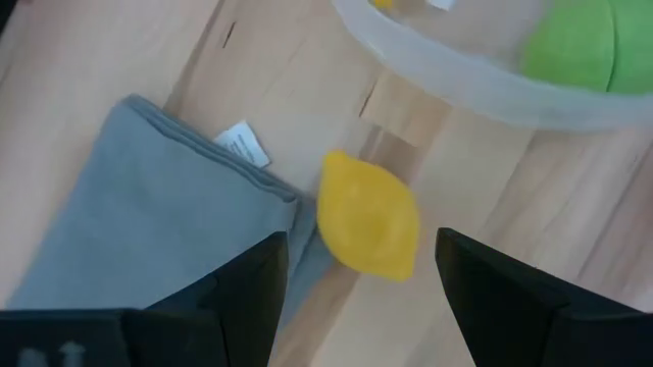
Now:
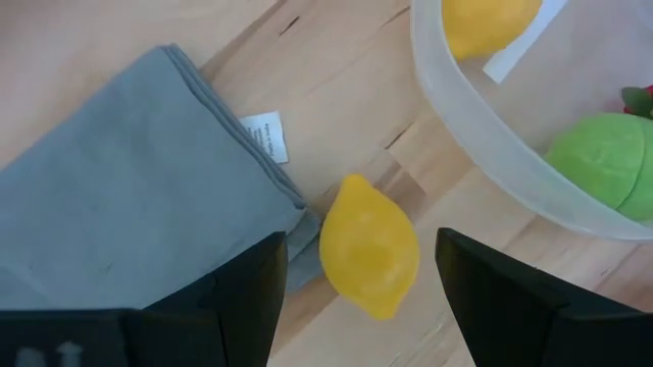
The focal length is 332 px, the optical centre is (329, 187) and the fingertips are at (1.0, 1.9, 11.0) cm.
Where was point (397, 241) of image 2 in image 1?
[392, 203]
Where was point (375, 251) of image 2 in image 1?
[373, 219]
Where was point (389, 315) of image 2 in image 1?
[407, 274]
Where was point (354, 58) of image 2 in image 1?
[298, 43]
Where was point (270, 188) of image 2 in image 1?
[257, 192]
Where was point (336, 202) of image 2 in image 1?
[322, 184]
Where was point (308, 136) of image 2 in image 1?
[281, 132]
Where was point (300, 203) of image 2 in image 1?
[289, 196]
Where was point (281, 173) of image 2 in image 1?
[265, 176]
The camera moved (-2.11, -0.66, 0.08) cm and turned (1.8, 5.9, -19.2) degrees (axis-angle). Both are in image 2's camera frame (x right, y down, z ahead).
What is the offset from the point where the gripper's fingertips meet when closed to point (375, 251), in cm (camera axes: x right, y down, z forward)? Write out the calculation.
Match in image 1: (373, 219)
Lens distortion: small
Corrected for the turn = (373, 219) rotated by (-1.8, -5.9, 19.2) degrees = (325, 236)
Shift in x = 325 − 375 = -50 px
Pixels from centre = 325 − 329 = -4 px
Depth = (focal length × move right − pixels from centre × move ahead) / shift = (332 × (-2.11) − (-4) × 0.08) / (-50) = (-700.52 − (-0.32)) / (-50) = -700.2 / (-50) = 14.0 cm
Right of the camera = (x − centre x) × depth / focal length = (375 − 329) × 14.0 / 332 = 1.9 cm
Down from the camera = (y − centre y) × depth / focal length = (251 − 187) × 14.0 / 332 = 2.7 cm
From the fingertips = (right, down, depth) − fingertips = (1.9, 2.7, 14.0) − (1.0, 1.9, 11.0) = (0.9, 0.8, 3.0) cm
Between the fingers? no
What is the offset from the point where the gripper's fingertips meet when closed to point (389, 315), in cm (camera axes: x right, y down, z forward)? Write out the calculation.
Match in image 1: (407, 274)
Lens distortion: small
Corrected for the turn = (407, 274) rotated by (-1.8, -5.9, 19.2) degrees = (339, 299)
Shift in x = 339 − 389 = -50 px
Pixels from centre = 339 − 329 = 10 px
Depth = (focal length × move right − pixels from centre × move ahead) / shift = (332 × (-2.11) − 10 × 0.08) / (-50) = (-700.52 − 0.8) / (-50) = -701.32 / (-50) = 14.0 cm
Right of the camera = (x − centre x) × depth / focal length = (389 − 329) × 14.0 / 332 = 2.5 cm
Down from the camera = (y − centre y) × depth / focal length = (315 − 187) × 14.0 / 332 = 5.4 cm
From the fingertips = (right, down, depth) − fingertips = (2.5, 5.4, 14.0) − (1.0, 1.9, 11.0) = (1.5, 3.5, 3.0) cm
Between the fingers? no
